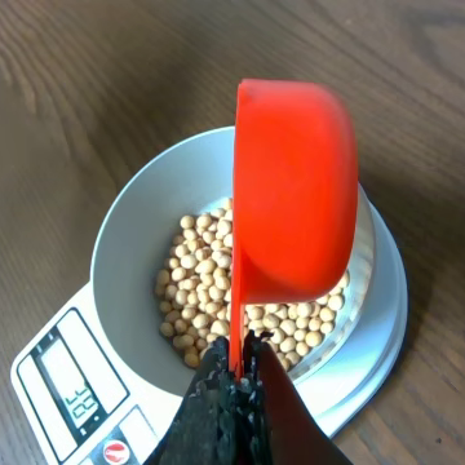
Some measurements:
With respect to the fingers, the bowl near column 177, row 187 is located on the left.
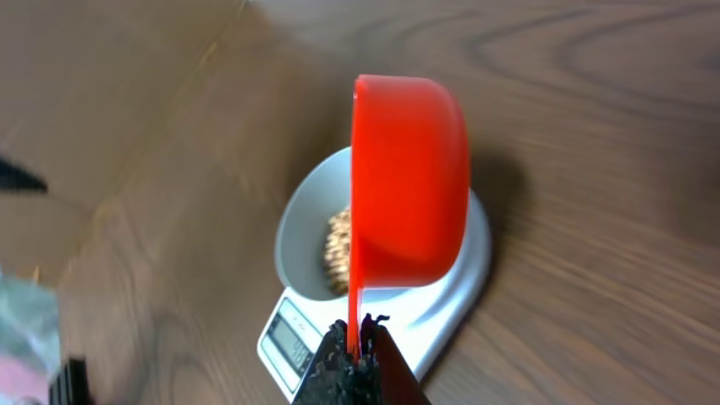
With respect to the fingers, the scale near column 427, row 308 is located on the right.
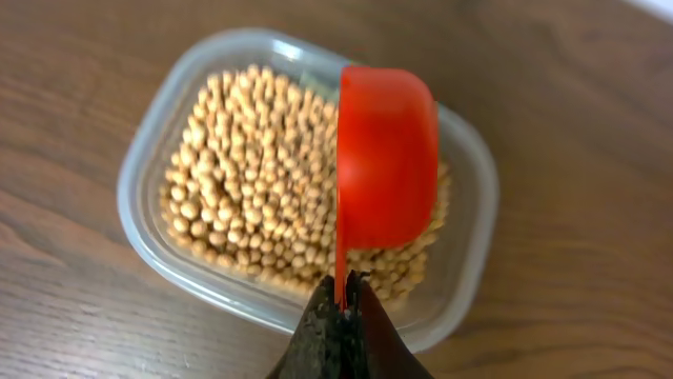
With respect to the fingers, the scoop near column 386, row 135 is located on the right.
